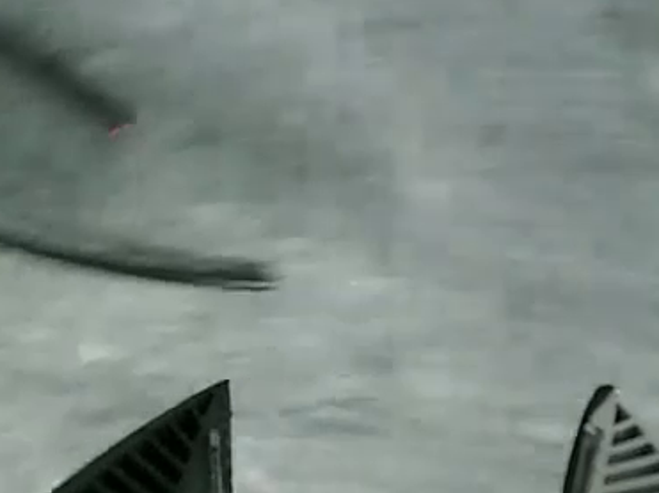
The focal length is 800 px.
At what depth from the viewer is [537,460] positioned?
16.9 cm

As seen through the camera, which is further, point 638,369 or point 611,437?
point 638,369

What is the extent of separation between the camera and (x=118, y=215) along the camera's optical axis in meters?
0.160

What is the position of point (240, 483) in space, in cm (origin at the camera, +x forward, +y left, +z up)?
(16.5, 1.9, -5.0)

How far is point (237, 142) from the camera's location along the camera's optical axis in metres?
0.160

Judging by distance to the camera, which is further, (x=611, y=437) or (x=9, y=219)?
(x=9, y=219)

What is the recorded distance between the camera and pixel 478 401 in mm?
167

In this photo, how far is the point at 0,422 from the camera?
16.2 centimetres

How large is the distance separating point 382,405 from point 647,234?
0.063m

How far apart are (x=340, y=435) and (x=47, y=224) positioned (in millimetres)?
74

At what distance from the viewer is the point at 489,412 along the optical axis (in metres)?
0.167

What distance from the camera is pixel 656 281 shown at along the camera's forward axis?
0.167 metres

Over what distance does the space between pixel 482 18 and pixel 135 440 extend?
0.104 m

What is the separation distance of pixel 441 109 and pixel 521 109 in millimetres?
16

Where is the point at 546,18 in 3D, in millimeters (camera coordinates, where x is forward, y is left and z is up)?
(161, -41, 44)

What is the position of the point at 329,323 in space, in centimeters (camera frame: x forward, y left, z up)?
(16.4, 0.0, -1.6)

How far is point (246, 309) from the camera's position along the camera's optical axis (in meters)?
0.163

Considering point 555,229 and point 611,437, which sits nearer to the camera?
point 611,437

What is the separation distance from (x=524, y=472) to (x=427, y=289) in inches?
1.73

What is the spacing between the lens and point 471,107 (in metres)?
0.162
